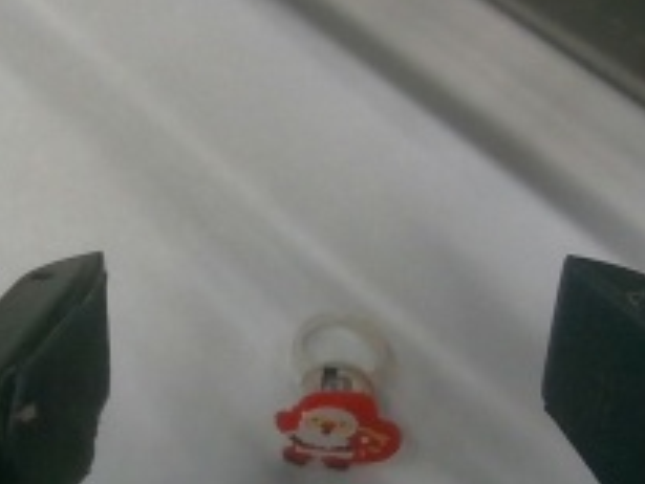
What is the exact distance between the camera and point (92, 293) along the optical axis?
0.09 metres

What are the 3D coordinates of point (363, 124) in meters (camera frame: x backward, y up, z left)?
(-0.185, 0.031, -0.010)

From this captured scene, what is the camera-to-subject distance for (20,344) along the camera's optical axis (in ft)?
0.23

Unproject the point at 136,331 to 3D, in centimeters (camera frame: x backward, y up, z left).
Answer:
(-15.3, -2.0, 4.3)

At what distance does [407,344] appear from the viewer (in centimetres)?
15.8

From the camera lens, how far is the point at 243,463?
14.2 centimetres

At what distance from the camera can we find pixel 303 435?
0.13 m

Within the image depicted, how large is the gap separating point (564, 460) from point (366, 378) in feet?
0.15

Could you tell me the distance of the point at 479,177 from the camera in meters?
0.18

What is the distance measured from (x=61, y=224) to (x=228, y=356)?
54mm

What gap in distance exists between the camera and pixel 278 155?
178 millimetres

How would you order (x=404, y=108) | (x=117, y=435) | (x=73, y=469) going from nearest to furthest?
(x=73, y=469)
(x=117, y=435)
(x=404, y=108)

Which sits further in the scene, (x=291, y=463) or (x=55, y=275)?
(x=291, y=463)

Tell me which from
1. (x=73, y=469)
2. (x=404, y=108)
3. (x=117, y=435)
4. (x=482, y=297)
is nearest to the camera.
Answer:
(x=73, y=469)

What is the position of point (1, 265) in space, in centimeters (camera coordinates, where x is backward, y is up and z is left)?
(-15.7, -0.6, 7.7)

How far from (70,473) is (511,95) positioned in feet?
0.51

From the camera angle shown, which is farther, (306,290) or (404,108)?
(404,108)

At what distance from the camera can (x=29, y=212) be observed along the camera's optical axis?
0.16 metres

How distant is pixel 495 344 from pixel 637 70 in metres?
0.09

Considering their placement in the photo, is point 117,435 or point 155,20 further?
point 155,20

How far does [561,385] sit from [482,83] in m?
0.12

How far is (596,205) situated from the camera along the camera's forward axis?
0.589 feet

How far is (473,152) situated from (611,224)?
38mm
